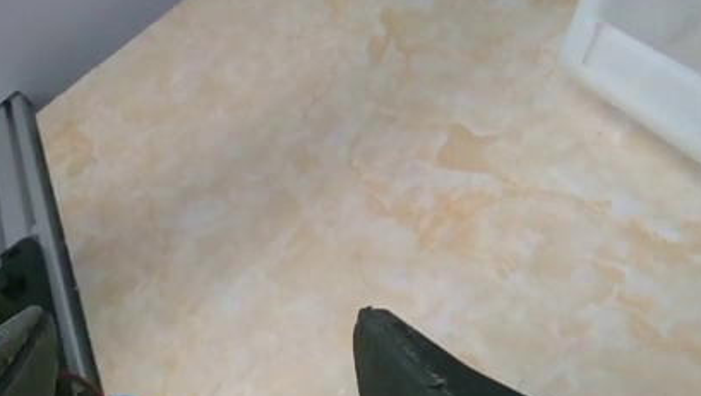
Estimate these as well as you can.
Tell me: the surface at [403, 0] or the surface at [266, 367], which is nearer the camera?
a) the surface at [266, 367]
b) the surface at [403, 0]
a)
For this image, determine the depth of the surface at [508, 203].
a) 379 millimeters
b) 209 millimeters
a)
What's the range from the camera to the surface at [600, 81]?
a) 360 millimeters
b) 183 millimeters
a)
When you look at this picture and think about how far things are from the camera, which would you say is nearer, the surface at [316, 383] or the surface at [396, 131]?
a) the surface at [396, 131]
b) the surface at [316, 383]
b)
